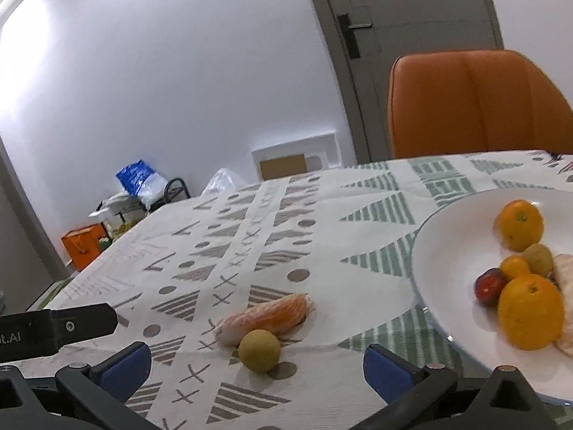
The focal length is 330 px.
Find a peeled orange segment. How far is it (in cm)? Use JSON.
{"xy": [279, 316], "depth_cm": 21.6}
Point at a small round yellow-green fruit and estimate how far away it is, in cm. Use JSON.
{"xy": [259, 348], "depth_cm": 19.3}
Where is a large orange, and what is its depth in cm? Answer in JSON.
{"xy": [529, 310], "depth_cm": 12.3}
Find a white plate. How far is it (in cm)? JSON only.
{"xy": [458, 245], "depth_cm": 20.4}
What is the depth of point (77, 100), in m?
1.756
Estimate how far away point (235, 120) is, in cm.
162.4
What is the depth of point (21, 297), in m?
2.166
